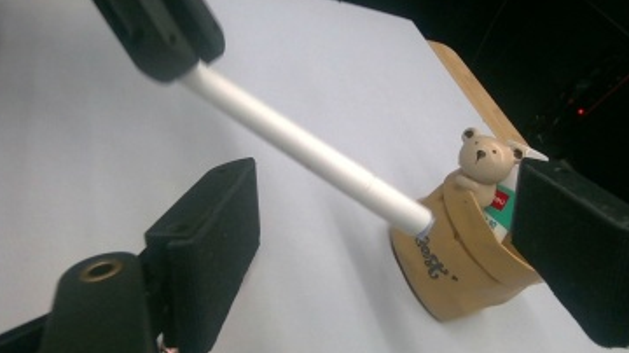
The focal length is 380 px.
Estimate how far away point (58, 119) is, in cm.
20.7
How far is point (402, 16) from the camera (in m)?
1.358
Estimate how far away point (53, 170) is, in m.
0.189
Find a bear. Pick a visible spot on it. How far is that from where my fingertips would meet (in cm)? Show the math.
Where the fingertips would meet: at (377, 179), depth ≈ 11.2 cm
Bear: at (488, 158), depth ≈ 19.2 cm
Forward = object depth - fingertip depth = 19.2 - 11.2 = 8.0 cm
Right of the fingertips ≈ 6.3 cm
Down from the fingertips ≈ -0.6 cm
Straight-line distance = √(forward² + right² + down²) = √(8.0² + 6.3² + (-0.6)²) = 10.2 cm
